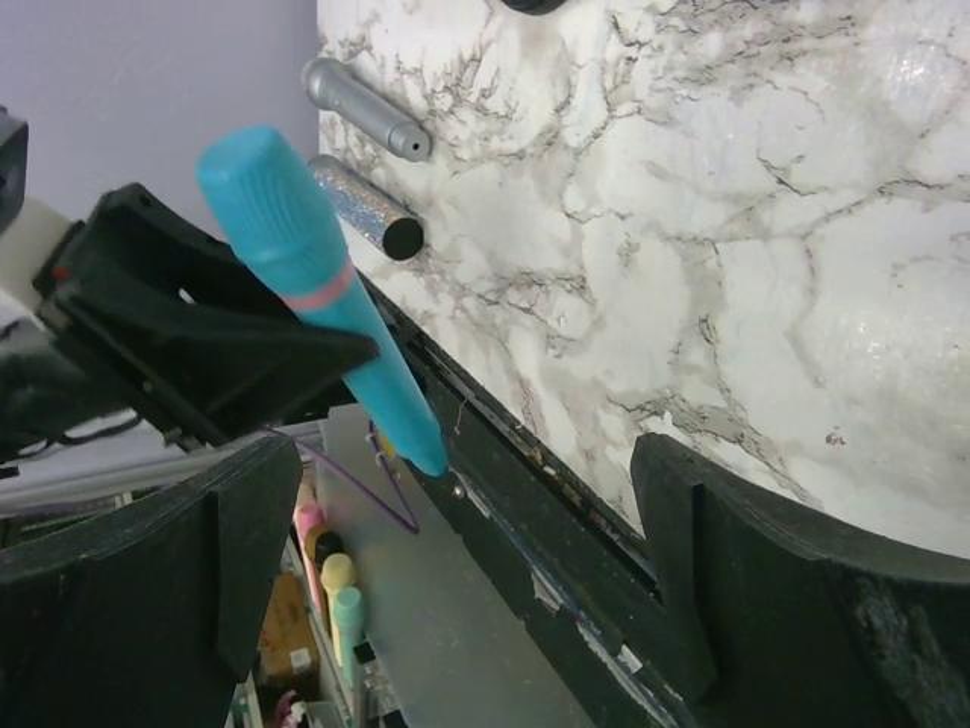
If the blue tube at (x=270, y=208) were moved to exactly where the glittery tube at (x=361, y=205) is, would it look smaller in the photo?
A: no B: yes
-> B
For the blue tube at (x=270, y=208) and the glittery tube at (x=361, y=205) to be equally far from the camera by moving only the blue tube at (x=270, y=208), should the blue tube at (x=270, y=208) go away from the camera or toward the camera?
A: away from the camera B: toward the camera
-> A
